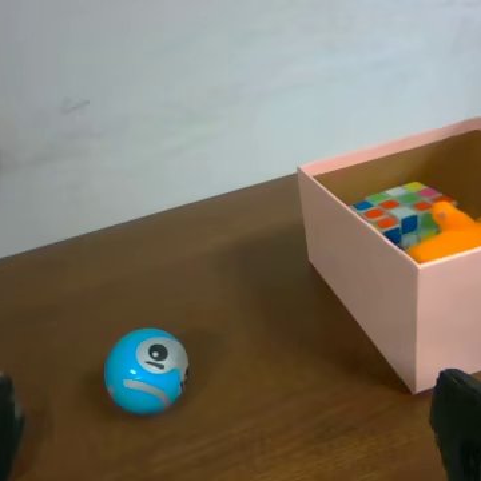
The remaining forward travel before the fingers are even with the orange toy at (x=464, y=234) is 21 centimetres.
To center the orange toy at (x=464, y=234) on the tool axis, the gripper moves 17 centimetres right and 6 centimetres down.
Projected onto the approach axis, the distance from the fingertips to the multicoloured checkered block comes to 28 centimetres.
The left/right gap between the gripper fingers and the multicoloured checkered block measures 14 centimetres right.
